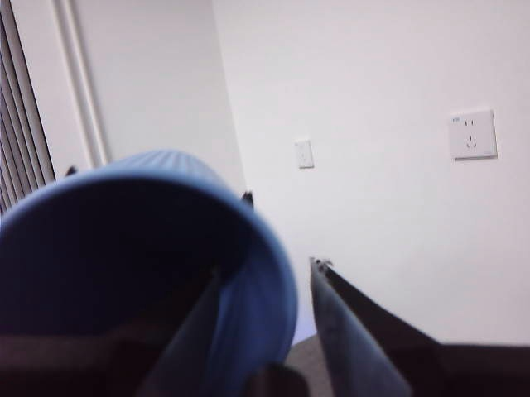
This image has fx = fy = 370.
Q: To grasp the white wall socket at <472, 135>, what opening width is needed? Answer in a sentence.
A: The span of the white wall socket at <472, 135> from edge to edge is 8.1 centimeters.
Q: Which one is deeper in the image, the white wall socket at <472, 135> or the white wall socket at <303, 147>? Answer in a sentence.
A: Of the white wall socket at <303, 147> and the white wall socket at <472, 135>, the camera is farther from the white wall socket at <303, 147>.
